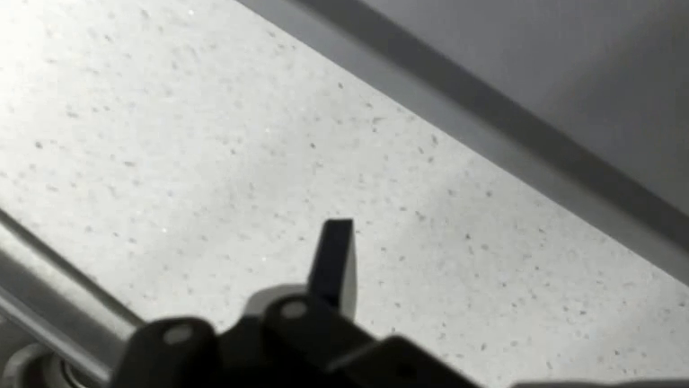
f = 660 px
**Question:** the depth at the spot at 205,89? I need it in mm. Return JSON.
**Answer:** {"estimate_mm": 259}

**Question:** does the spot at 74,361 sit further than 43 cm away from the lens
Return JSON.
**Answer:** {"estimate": false}

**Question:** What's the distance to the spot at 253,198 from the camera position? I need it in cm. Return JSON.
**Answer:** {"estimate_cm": 27.7}

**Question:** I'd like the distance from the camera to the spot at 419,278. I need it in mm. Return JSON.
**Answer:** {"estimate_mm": 282}

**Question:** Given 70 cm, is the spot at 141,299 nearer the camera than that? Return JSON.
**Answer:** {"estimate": true}

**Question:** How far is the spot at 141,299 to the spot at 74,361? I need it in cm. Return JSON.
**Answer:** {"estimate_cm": 5.7}

